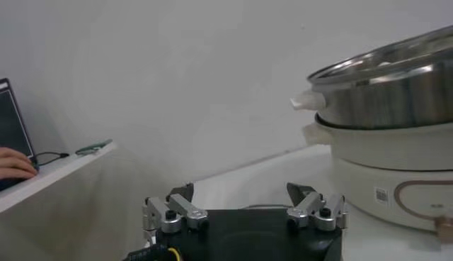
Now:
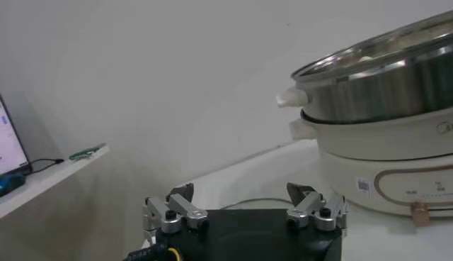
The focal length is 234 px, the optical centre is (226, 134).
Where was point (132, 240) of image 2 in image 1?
[133, 239]
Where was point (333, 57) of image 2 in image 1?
[351, 61]
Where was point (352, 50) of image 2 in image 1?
[372, 54]
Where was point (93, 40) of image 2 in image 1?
[105, 36]
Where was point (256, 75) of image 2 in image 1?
[267, 78]
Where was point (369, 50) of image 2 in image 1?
[388, 56]
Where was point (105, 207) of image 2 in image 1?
[108, 205]
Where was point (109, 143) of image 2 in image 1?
[115, 140]
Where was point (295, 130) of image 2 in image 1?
[309, 134]
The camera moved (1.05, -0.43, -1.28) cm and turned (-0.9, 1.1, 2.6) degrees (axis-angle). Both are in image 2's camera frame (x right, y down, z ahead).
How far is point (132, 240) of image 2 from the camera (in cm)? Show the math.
Match in image 1: (133, 239)
Lens distortion: small
With the camera's turn undone = (133, 239) rotated by (0.9, -1.1, -2.6) degrees = (133, 240)
Parallax in x = 133 - 132 = 1 px, too small to triangulate
Depth ≈ 84.7 cm
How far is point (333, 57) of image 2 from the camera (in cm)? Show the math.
Match in image 1: (351, 61)
Lens distortion: small
With the camera's turn undone = (351, 61) rotated by (0.9, -1.1, -2.6) degrees = (342, 52)
Parallax in x = 342 - 333 = 9 px, too small to triangulate
Depth ≈ 47.3 cm
